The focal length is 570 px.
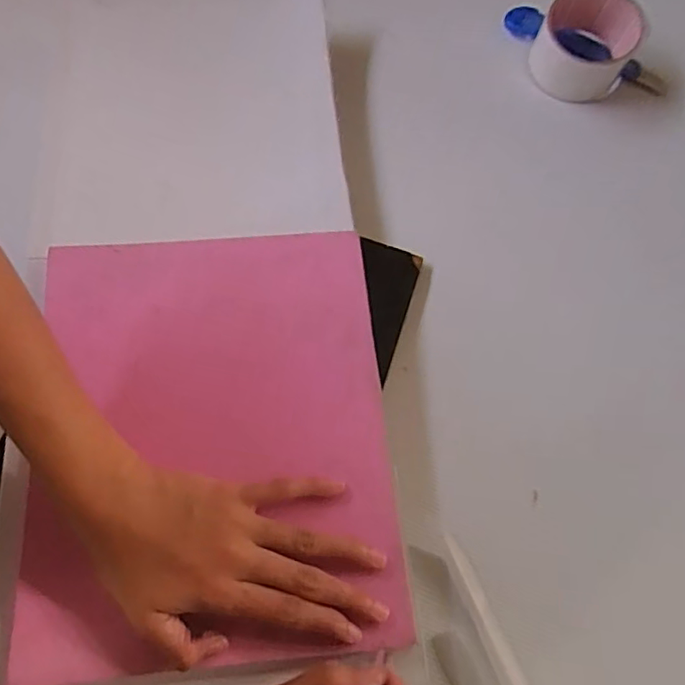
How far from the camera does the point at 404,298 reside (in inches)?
17.90

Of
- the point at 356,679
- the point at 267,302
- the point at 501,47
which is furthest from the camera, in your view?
the point at 501,47

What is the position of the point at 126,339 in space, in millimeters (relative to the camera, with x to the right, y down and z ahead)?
(-143, -2, 368)

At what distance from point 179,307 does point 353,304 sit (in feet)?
0.386

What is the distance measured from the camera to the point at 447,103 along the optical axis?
584 millimetres

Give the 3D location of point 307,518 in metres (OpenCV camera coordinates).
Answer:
(-0.022, 0.105, 0.335)

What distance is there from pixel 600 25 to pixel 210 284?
44.9 cm

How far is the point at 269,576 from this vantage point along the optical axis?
0.999 ft

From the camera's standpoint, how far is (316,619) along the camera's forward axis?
0.303 m

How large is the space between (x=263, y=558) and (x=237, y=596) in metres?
0.024

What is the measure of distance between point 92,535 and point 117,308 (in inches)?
6.01

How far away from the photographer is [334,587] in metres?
0.308

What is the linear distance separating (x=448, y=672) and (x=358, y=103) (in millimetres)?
522

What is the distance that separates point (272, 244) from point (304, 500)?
18.0cm

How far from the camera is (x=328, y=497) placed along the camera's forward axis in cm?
33.8

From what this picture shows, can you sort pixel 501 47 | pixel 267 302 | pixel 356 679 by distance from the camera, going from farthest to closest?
pixel 501 47 → pixel 267 302 → pixel 356 679

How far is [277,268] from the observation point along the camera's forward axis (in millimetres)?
397

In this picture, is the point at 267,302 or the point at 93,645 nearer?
the point at 93,645

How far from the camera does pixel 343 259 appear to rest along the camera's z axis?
1.312 ft

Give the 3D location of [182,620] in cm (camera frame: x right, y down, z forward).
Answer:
(-8.5, 14.6, 29.2)

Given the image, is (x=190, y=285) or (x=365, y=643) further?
(x=190, y=285)

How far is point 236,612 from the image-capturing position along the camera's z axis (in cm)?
29.6
